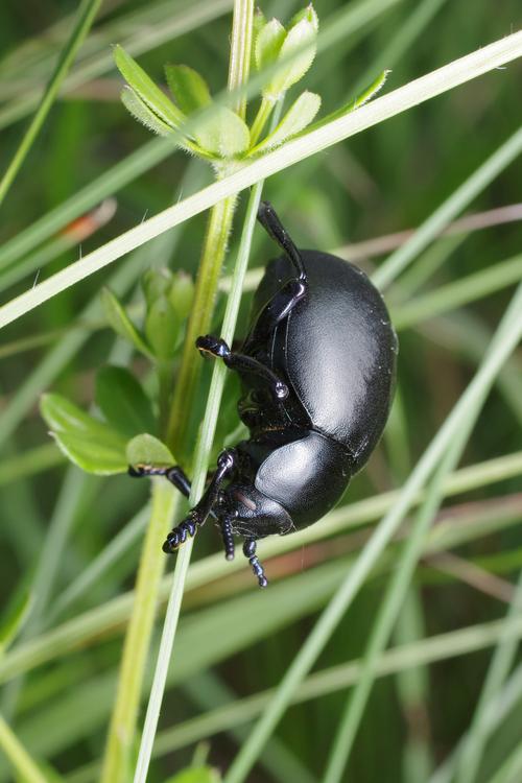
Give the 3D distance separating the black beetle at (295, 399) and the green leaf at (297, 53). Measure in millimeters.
About 24 mm, straight-line.

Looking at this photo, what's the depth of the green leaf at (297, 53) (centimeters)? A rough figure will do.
About 6 cm from the camera.

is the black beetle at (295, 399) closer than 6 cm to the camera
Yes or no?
No

